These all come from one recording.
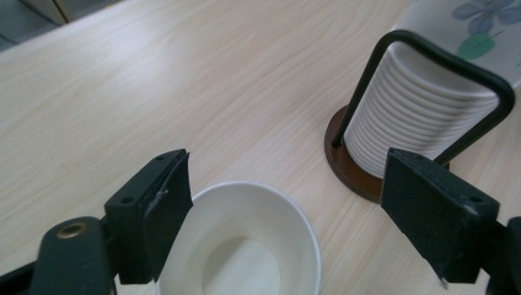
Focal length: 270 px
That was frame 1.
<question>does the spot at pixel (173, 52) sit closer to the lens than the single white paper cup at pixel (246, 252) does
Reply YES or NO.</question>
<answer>NO</answer>
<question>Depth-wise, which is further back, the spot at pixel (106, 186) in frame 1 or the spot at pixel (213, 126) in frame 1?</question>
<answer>The spot at pixel (213, 126) in frame 1</answer>
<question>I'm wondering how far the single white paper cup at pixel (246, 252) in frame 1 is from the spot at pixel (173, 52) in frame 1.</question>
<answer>About 234 millimeters</answer>
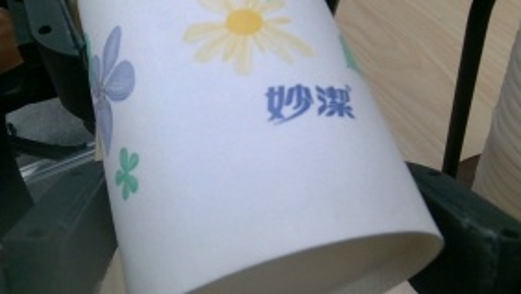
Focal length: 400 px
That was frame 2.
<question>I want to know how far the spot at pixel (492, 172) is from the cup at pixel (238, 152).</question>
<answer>About 151 millimeters</answer>
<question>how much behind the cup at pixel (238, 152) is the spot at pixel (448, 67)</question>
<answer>About 253 millimeters</answer>
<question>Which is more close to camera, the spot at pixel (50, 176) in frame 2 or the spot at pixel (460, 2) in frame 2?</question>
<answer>The spot at pixel (460, 2) in frame 2</answer>
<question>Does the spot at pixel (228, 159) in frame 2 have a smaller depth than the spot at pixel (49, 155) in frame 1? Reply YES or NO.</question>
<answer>YES</answer>
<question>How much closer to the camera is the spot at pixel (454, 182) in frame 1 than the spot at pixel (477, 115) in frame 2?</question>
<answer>192 millimeters</answer>
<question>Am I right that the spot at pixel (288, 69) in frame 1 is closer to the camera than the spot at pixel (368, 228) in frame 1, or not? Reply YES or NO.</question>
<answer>NO</answer>
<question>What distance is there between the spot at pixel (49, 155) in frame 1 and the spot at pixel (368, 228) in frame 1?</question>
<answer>About 272 millimeters</answer>
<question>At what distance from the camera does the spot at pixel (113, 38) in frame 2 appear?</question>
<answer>About 72 millimeters</answer>
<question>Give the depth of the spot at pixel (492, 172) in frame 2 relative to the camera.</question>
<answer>About 168 millimeters</answer>
